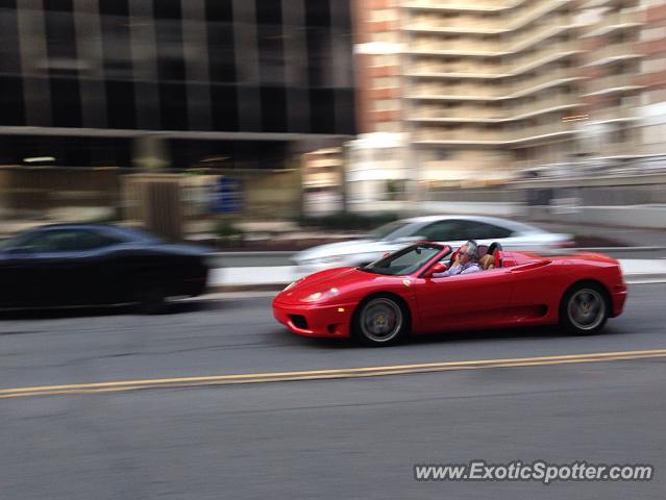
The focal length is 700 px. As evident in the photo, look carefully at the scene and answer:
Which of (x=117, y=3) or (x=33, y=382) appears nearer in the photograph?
(x=33, y=382)

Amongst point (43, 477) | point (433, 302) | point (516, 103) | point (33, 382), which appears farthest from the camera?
point (516, 103)

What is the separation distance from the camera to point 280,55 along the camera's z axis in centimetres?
2356

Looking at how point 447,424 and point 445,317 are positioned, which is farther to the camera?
point 445,317

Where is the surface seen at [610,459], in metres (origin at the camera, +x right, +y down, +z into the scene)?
(1.71, 1.29, 4.30)

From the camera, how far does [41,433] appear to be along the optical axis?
4.87 meters

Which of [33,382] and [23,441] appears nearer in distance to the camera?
[23,441]

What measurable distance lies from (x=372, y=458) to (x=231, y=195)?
19287 mm

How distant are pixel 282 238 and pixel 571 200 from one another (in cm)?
1590

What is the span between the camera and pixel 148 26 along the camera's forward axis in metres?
22.2

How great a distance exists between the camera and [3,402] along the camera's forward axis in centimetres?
564

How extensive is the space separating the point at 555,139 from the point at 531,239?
54.0 metres

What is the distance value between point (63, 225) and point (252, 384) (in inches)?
209

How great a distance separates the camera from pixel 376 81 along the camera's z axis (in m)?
62.1

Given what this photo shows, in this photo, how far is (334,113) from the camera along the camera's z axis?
24141mm

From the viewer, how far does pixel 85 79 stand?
70.5 ft

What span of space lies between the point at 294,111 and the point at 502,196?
60.0 feet

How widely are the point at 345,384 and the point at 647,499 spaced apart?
279 centimetres

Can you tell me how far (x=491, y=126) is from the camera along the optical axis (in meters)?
69.2

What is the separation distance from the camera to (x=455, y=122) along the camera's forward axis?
66938 mm

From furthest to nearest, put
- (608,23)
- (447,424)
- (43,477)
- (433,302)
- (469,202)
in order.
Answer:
(608,23) > (469,202) > (433,302) > (447,424) > (43,477)

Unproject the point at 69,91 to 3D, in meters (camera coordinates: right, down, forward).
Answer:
(-8.05, -4.85, 21.33)

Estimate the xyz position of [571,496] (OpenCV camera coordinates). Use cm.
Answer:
(131, 135, 383)
